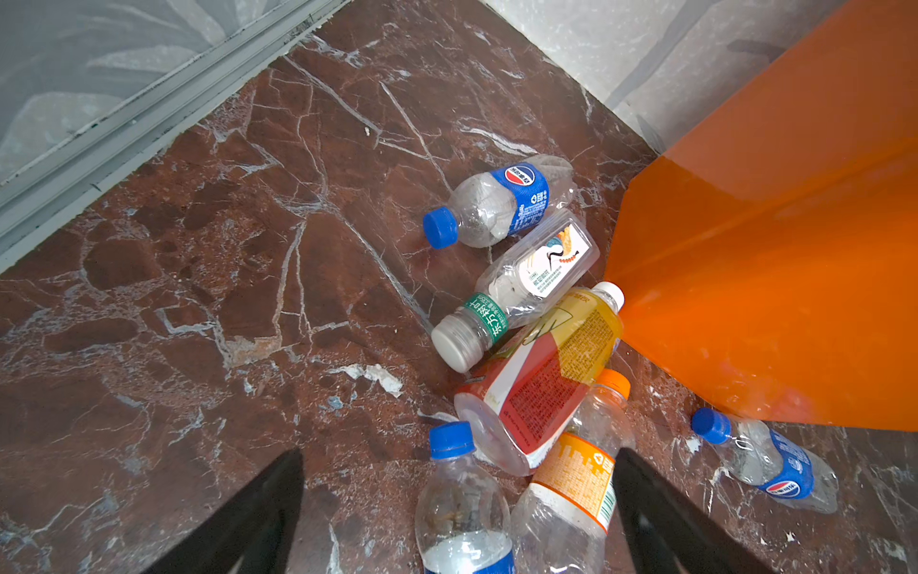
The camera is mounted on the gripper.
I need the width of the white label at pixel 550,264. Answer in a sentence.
The estimated width of the white label at pixel 550,264 is 0.030 metres.

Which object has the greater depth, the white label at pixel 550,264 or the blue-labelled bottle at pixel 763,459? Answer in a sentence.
When the white label at pixel 550,264 and the blue-labelled bottle at pixel 763,459 are compared by camera distance, the farther is the blue-labelled bottle.

